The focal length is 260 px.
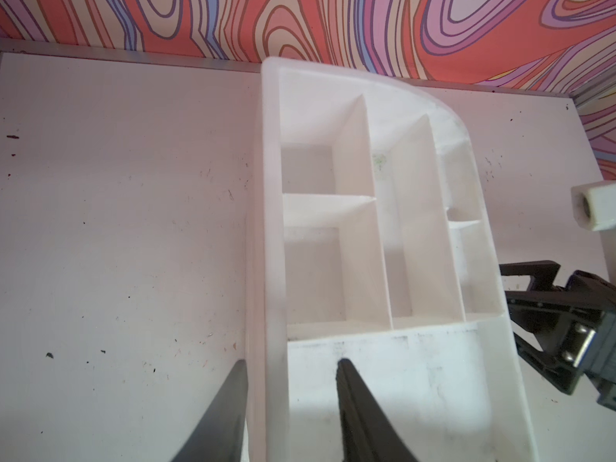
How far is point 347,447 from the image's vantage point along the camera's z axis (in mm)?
83

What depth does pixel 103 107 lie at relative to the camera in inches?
14.22

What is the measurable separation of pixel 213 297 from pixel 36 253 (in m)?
0.219

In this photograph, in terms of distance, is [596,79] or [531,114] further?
[596,79]

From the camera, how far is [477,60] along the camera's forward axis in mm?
544

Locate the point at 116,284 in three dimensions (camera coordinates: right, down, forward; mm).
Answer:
(-243, 63, 315)

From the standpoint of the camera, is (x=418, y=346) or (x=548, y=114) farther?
(x=548, y=114)

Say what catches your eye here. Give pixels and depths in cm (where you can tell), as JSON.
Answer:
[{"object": "table", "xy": [99, 241], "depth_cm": 32.1}, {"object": "organizer", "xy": [382, 402]}]

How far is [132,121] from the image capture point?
36.8cm

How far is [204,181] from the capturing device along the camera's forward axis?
375 mm

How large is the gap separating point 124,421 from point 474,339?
366 mm

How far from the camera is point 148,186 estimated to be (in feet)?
1.155

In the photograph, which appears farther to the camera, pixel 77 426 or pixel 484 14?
pixel 484 14

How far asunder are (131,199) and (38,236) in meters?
0.112

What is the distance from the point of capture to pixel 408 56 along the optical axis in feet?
1.674

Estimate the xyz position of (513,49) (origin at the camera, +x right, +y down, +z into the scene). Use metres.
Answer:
(0.400, -0.334, 0.531)

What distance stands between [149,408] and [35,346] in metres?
0.145

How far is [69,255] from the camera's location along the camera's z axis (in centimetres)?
30.9
